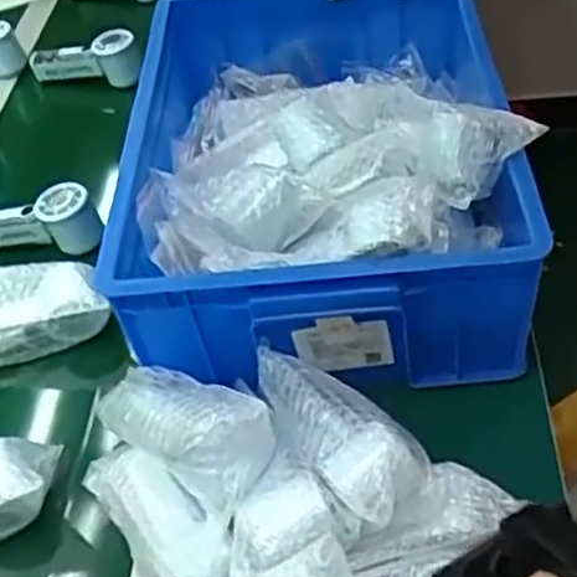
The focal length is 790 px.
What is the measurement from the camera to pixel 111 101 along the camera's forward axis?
113.1 cm

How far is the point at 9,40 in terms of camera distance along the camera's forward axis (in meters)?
1.101

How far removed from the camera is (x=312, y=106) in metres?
0.738

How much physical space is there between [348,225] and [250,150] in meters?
0.204

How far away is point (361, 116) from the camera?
2.368 ft

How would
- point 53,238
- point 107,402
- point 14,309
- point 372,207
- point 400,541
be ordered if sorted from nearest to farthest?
point 400,541
point 372,207
point 107,402
point 14,309
point 53,238

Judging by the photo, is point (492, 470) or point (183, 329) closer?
point (183, 329)

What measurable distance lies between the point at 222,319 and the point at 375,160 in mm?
176

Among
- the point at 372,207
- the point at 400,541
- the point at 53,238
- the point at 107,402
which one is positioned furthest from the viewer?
the point at 53,238

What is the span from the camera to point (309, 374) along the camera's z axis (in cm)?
60.3

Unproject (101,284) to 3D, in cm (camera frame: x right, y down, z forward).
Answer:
(-14.2, -0.3, 61.4)

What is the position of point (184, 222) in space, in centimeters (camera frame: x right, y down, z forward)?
(-9.1, -5.8, 70.5)

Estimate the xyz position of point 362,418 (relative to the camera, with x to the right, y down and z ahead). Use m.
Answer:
(0.053, 0.092, 0.558)

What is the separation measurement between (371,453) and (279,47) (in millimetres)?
567

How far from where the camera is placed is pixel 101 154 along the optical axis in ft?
3.985

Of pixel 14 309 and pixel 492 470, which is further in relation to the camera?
pixel 492 470

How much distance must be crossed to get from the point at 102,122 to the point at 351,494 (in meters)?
0.810

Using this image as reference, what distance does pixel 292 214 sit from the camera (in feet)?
2.049

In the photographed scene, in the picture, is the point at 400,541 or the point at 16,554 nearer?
the point at 400,541

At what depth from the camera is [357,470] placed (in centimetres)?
52.8

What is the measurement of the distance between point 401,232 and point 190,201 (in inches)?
8.78

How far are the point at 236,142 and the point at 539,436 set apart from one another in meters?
0.491

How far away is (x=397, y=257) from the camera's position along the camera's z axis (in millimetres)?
580
